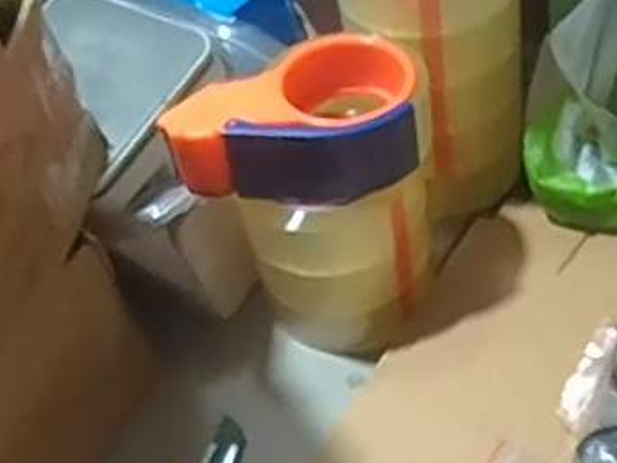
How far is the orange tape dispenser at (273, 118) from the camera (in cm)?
57.9
